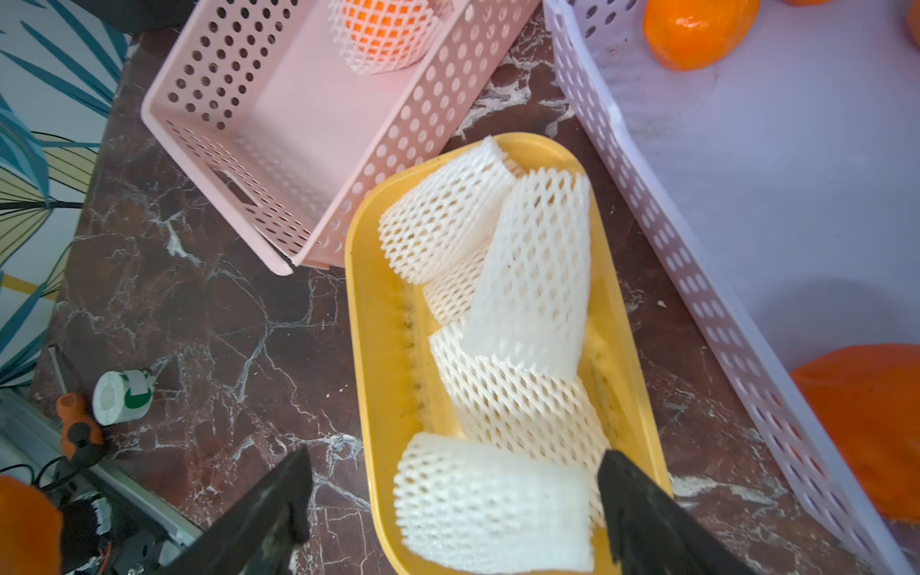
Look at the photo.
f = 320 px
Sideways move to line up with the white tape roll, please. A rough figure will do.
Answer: 36 cm left.
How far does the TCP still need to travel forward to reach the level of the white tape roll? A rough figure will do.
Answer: 20 cm.
